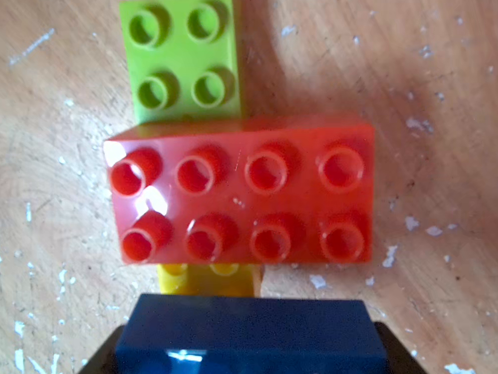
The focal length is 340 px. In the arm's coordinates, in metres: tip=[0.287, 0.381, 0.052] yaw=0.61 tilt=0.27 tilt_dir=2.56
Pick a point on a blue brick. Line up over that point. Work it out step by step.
Blue brick: pixel (233, 369)
Going straight down, the gripper lands at: (254, 343)
Error right in the image ≈ -0.001 m
Error up in the image ≈ 0.012 m, after correcting for the viewing angle (in raw pixels, the point is below the landing spot)
Image right, in the arm's axes = (cos(yaw), sin(yaw)) = (cos(0.61), sin(0.61)) = (0.820, 0.573)
Image up, in the arm's axes = (-sin(yaw), cos(yaw)) = (-0.573, 0.820)
Move = error right * image right + error up * image up = -0.001 * (0.820, 0.573) + 0.012 * (-0.573, 0.820) = (-0.008, 0.009) m
Goal = tip + move = (0.287, 0.381) + (-0.008, 0.009) = (0.279, 0.390) m
Distance to move = sqrt((-0.008)^2 + 0.009^2) = 0.012 m
Lined up before the move (within 0.02 m)? 0.012 < 0.02, so yes
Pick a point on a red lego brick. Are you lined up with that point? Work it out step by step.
Red lego brick: pixel (233, 190)
Going straight down, the gripper lands at: (254, 343)
Error right in the image ≈ -0.004 m
Error up in the image ≈ 0.044 m
Image right, in the arm's axes = (cos(yaw), sin(yaw)) = (cos(0.61), sin(0.61)) = (0.820, 0.573)
Image up, in the arm's axes = (-sin(yaw), cos(yaw)) = (-0.573, 0.820)
Move = error right * image right + error up * image up = -0.004 * (0.820, 0.573) + 0.044 * (-0.573, 0.820) = (-0.028, 0.034) m
Goal = tip + move = (0.287, 0.381) + (-0.028, 0.034) = (0.259, 0.415) m
Distance to move = sqrt((-0.028)^2 + 0.034^2) = 0.044 m
Lined up (within 0.02 m)? 0.044 >= 0.02, so no
